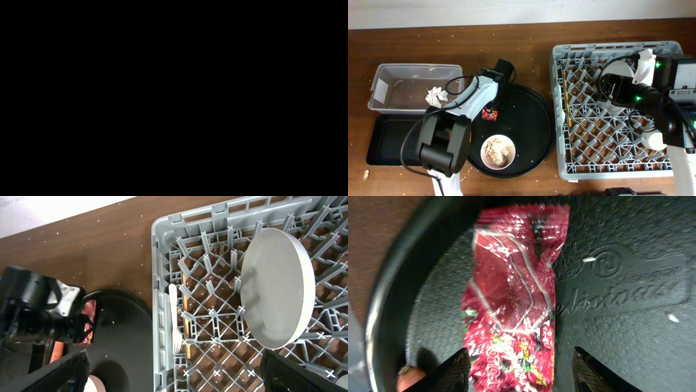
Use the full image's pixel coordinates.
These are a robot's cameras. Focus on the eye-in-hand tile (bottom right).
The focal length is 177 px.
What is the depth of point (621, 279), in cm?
9.9
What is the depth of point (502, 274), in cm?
10.0
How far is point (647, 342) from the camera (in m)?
0.110
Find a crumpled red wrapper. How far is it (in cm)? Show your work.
Location: (511, 299)
Opposite edges: (464, 292), (555, 301)
Size in the image = √((555 − 464)² + (301 − 292)²) = 91 px
Real size ≈ 5.5 cm
Depth = focal length × real size / size in the image = 177 × 5.5 / 91 = 10.7 cm
